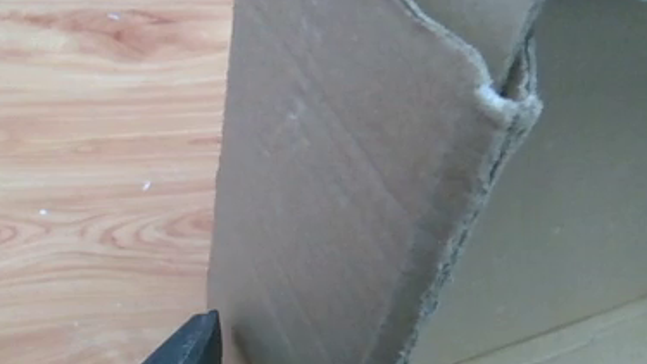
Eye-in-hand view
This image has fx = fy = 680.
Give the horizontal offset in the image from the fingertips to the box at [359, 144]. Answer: For the box at [359, 144]: 1.1 cm right.
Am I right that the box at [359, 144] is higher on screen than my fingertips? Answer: Yes.
